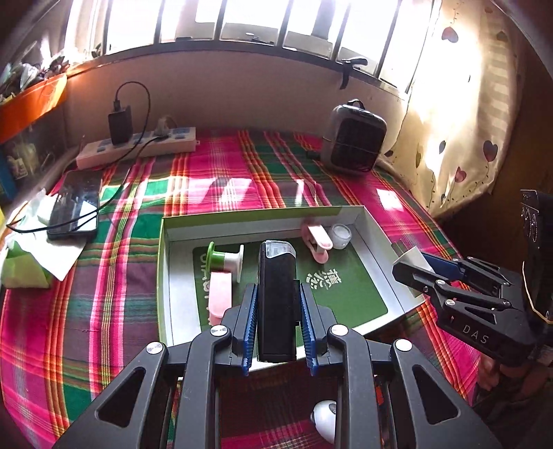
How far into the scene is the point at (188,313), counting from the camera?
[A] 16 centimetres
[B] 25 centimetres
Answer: [A] 16 centimetres
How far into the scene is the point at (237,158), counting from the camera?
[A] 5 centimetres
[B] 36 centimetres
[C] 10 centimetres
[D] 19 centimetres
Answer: [B] 36 centimetres
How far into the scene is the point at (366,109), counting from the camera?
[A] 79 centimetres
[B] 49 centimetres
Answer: [B] 49 centimetres
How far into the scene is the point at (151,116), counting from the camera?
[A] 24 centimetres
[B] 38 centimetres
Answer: [B] 38 centimetres
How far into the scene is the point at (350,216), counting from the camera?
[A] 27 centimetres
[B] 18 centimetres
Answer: [A] 27 centimetres
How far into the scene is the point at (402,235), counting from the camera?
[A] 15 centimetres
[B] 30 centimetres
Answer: [B] 30 centimetres
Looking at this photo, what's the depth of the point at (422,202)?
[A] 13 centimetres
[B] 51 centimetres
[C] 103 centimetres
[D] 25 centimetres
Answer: [B] 51 centimetres
